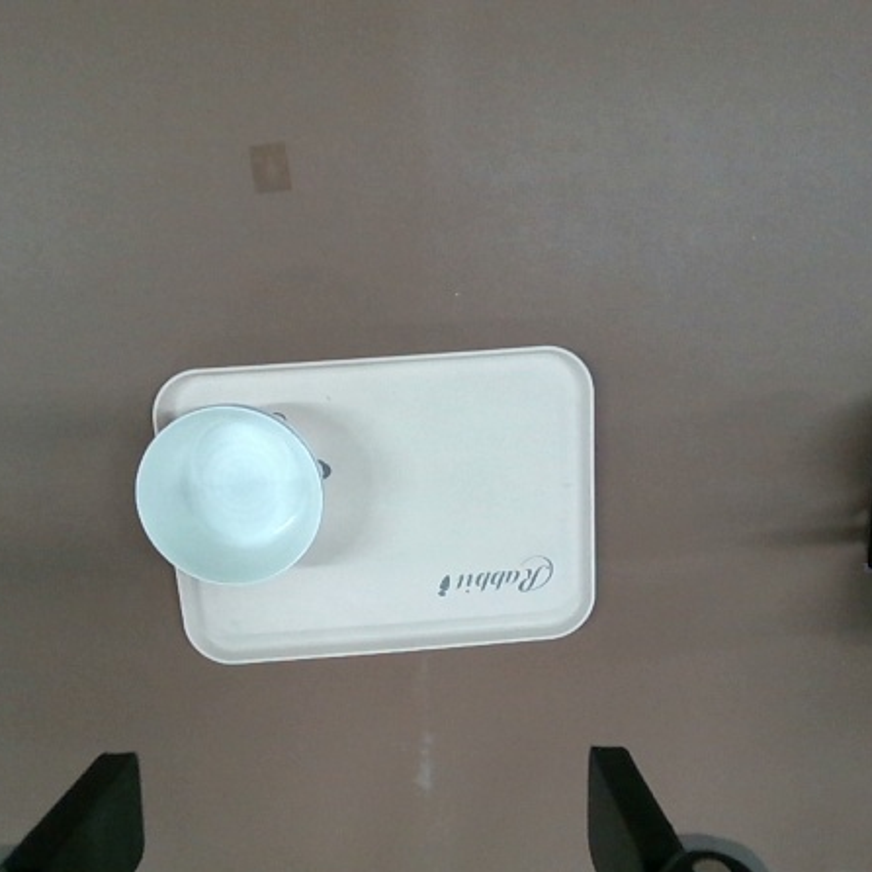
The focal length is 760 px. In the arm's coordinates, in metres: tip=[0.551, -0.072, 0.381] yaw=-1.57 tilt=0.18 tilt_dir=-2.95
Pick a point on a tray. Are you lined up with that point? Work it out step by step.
Tray: pixel (452, 491)
Spot straight below the gripper: (382, 425)
Error right in the image ≈ 0.049 m
Error up in the image ≈ -0.050 m
Image right, in the arm's axes = (cos(yaw), sin(yaw)) = (cos(-1.57), sin(-1.57)) = (0.001, -1.000)
Image up, in the arm's axes = (-sin(yaw), cos(yaw)) = (1.000, 0.001)
Move = error right * image right + error up * image up = 0.049 * (0.001, -1.000) + (-0.050) * (1.000, 0.001) = (-0.050, -0.049) m
Target = tip + move = (0.551, -0.072) + (-0.050, -0.049) = (0.501, -0.121) m
Distance to move = sqrt((-0.050)^2 + (-0.049)^2) = 0.070 m
Lined up (within 0.02 m)? 0.070 >= 0.02, so no
